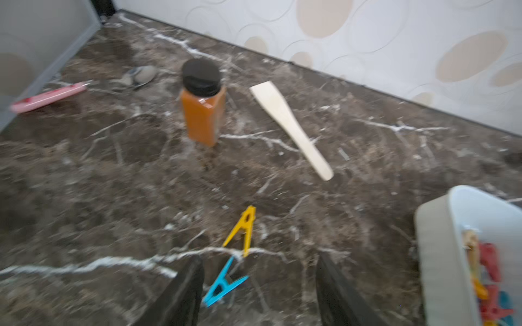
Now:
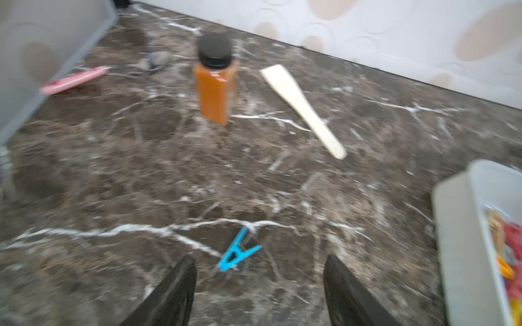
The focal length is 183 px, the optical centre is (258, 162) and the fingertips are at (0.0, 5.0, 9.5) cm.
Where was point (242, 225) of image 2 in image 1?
[229, 254]
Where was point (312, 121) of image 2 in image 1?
[300, 141]
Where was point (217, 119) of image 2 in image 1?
[204, 140]
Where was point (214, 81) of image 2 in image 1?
[201, 108]
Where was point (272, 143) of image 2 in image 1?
[260, 165]
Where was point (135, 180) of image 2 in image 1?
[116, 208]
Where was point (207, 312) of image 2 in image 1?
out of view
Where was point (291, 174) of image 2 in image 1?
[280, 197]
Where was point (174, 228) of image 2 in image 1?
[157, 260]
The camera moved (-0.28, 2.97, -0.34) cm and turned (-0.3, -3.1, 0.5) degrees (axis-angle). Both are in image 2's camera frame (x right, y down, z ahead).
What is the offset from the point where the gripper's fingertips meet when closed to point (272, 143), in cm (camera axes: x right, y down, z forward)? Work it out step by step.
Same point in image 1: (260, 165)
Lens distortion: small, but non-square pixels can throw off triangulation
Depth ≈ 28.6 cm
Right of the camera ≈ 2.1 cm
Down from the camera ≈ -2.7 cm
Offset = (right, down, depth) - fingertips = (2.1, -2.7, 28.6) - (0.0, 5.0, 9.5) = (2.1, -7.7, 19.1) cm
Between the fingers? no
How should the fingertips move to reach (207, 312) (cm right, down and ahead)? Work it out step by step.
Same point in image 1: out of view, so can't triangulate
Depth ≈ 18.7 cm
Right of the camera ≈ -5.2 cm
Down from the camera ≈ 14.4 cm
Offset = (right, down, depth) - fingertips = (-5.2, 14.4, 18.7) - (0.0, 5.0, 9.5) = (-5.2, 9.4, 9.2) cm
Between the fingers? no
